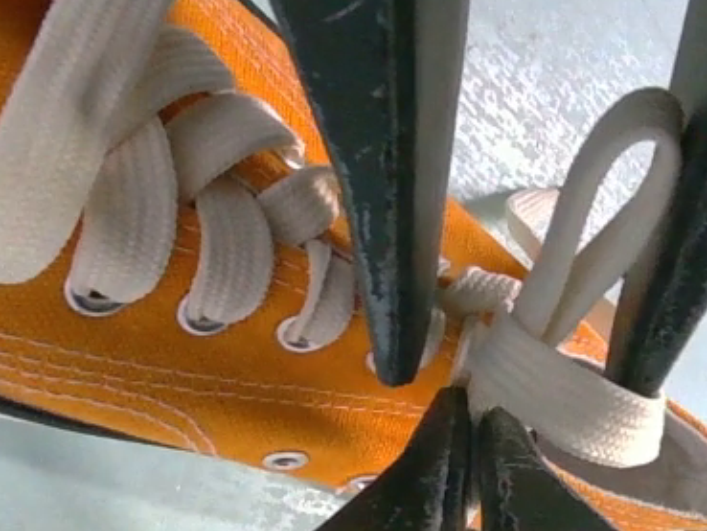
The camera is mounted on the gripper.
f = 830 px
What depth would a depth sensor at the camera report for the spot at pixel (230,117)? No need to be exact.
The depth is 128 mm.
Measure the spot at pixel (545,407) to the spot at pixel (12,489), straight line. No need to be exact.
Best guess: 104 mm.
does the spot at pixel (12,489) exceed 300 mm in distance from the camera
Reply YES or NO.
NO
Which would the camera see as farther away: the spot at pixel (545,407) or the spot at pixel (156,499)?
I'd go with the spot at pixel (156,499).
